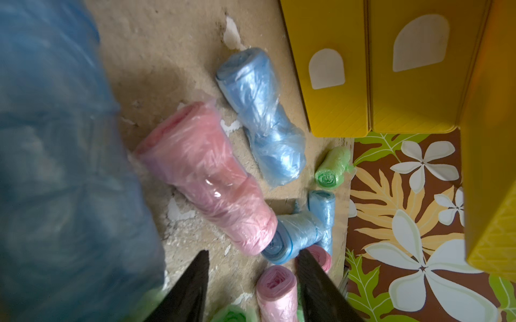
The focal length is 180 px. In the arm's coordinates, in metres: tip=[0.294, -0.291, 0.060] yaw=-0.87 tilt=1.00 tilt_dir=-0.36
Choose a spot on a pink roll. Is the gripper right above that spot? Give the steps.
Pink roll: at (185, 152)
Going straight down, the gripper lands at: (200, 234)
Gap right in the picture ≈ -0.029 m
Gap up in the picture ≈ 0.054 m
Picture right, in the arm's axes = (cos(yaw), sin(yaw)) = (cos(-0.87), sin(-0.87)) = (0.645, -0.764)
Picture up, in the arm's axes = (-sin(yaw), cos(yaw)) = (0.764, 0.645)
Move = gap right × picture right + gap up × picture up = -0.029 × (0.645, -0.764) + 0.054 × (0.764, 0.645) = (0.023, 0.057) m
Goal = tip + move = (0.294, -0.291) + (0.023, 0.057) = (0.317, -0.234) m
Distance to move = √(0.023² + 0.057²) = 0.061 m
Lined up (within 0.02 m)? 0.061 ≥ 0.02, so no
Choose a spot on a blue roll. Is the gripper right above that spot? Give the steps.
Blue roll: at (300, 229)
Going straight down, the gripper lands at: (200, 234)
Gap right in the picture ≈ 0.090 m
Gap up in the picture ≈ -0.019 m, ignoring height (the point only appears above the landing spot because of the viewpoint)
Picture right, in the arm's axes = (cos(yaw), sin(yaw)) = (cos(-0.87), sin(-0.87)) = (0.645, -0.764)
Picture up, in the arm's axes = (-sin(yaw), cos(yaw)) = (0.764, 0.645)
Move = gap right × picture right + gap up × picture up = 0.090 × (0.645, -0.764) + (-0.019) × (0.764, 0.645) = (0.044, -0.081) m
Goal = tip + move = (0.294, -0.291) + (0.044, -0.081) = (0.338, -0.372) m
Distance to move = √(0.044² + (-0.081)²) = 0.092 m
Lined up (within 0.02 m)? 0.092 ≥ 0.02, so no
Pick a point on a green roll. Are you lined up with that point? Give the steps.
Green roll: at (336, 164)
Going straight down, the gripper lands at: (200, 234)
Gap right in the picture ≈ 0.236 m
Gap up in the picture ≈ 0.030 m
Picture right, in the arm's axes = (cos(yaw), sin(yaw)) = (cos(-0.87), sin(-0.87)) = (0.645, -0.764)
Picture up, in the arm's axes = (-sin(yaw), cos(yaw)) = (0.764, 0.645)
Move = gap right × picture right + gap up × picture up = 0.236 × (0.645, -0.764) + 0.030 × (0.764, 0.645) = (0.175, -0.161) m
Goal = tip + move = (0.294, -0.291) + (0.175, -0.161) = (0.469, -0.452) m
Distance to move = √(0.175² + (-0.161)²) = 0.238 m
Lined up (within 0.02 m)? 0.238 ≥ 0.02, so no
